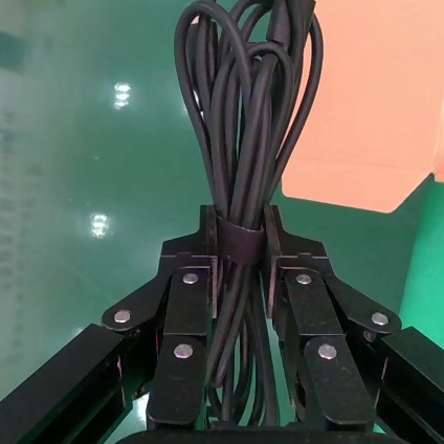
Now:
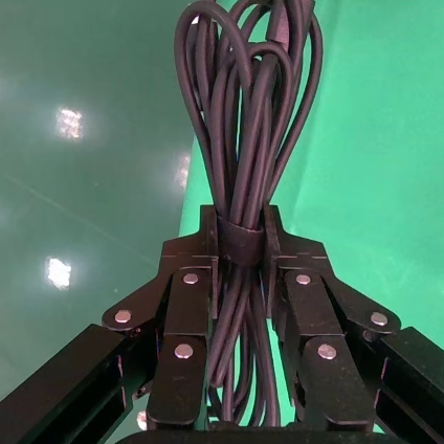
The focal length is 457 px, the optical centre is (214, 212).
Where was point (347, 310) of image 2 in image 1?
on the gripper
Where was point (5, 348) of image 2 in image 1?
out of view
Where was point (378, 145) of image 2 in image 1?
out of view
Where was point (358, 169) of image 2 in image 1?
out of view
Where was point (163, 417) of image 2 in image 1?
on the gripper
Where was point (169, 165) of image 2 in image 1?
hidden
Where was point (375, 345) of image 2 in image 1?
on the gripper
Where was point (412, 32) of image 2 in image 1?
out of view
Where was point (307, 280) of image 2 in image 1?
on the gripper
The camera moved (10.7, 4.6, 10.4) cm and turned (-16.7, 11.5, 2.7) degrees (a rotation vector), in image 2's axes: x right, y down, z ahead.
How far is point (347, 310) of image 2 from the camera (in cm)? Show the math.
Same point in image 1: it moves with the camera, so can't triangulate
Estimated depth ≈ 11.2 cm
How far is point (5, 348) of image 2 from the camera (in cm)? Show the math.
Same point in image 1: out of view, so can't triangulate
Estimated depth ≈ 69.6 cm
